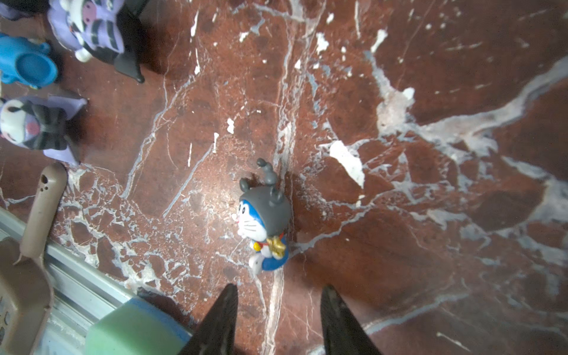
three-part gripper move to the grey-headed toy @ column 265, row 210: left by 0.4 cm, up by 3.0 cm and forward by 2.1 cm
